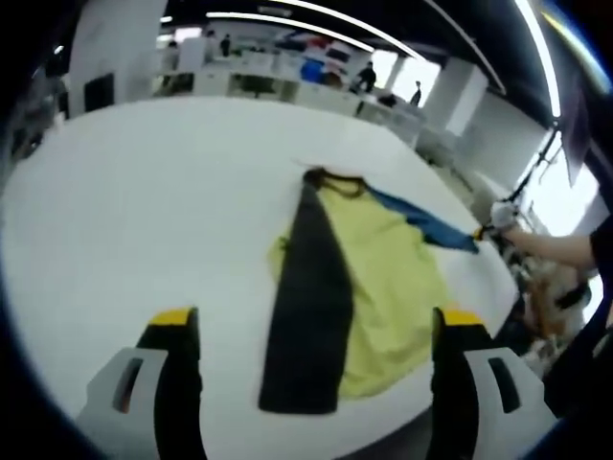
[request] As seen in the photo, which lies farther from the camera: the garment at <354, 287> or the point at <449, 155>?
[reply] The point at <449, 155>
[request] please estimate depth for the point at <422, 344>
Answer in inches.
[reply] About 9.4in
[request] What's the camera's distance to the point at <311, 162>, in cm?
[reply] About 52.2cm
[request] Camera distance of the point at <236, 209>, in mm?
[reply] About 335mm
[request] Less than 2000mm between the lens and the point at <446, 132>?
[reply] No
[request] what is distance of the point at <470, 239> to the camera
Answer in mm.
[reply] About 520mm
